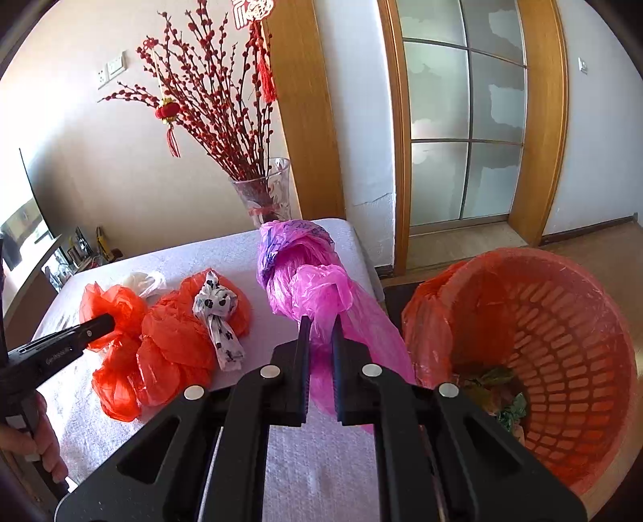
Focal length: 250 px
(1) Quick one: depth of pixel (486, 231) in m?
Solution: ~1.300 metres
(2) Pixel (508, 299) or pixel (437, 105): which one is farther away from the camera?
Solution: pixel (437, 105)
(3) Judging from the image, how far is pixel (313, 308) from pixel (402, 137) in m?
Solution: ~0.806 metres
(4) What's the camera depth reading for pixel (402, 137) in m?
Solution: ~0.727 metres
